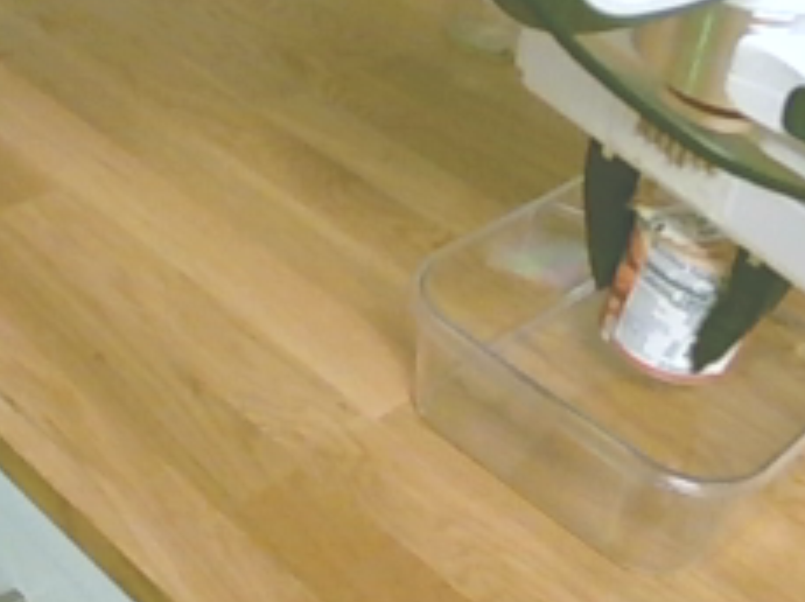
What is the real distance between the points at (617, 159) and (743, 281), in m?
0.08
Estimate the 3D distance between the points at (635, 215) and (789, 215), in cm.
11.2
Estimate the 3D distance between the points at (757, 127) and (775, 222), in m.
0.04
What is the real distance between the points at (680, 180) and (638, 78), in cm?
4.6
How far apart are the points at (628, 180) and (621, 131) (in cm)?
3.2
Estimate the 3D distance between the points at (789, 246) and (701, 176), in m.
0.04
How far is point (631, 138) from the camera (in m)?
0.59
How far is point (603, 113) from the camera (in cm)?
59.4
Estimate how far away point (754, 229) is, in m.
0.55
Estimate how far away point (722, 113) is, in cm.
52.2
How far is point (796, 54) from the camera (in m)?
0.47
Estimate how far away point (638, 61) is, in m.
0.56
